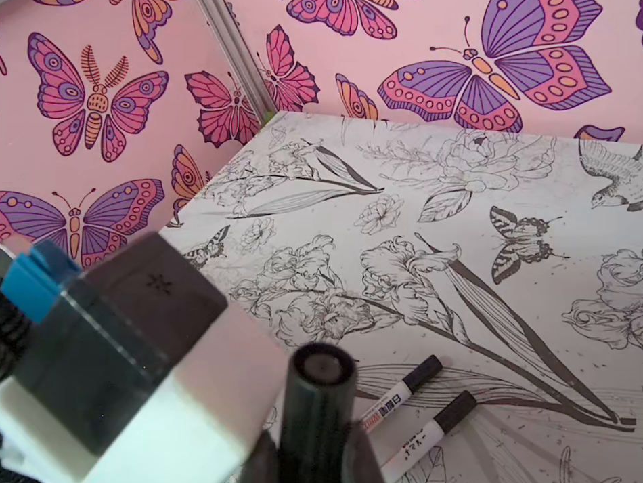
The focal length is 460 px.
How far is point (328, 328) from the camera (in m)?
0.467
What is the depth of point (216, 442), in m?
0.079
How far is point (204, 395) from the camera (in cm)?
8.2
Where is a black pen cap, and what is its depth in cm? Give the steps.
Position in the image: (323, 367)
Endpoints: (280, 436), (344, 443)
Size in the image = √((344 − 280)² + (443 − 436)²) = 64 px
Real size ≈ 1.2 cm
Distance from the camera = focal length × real size ÷ size in the image = 460 × 1.2 ÷ 64 = 8.6 cm
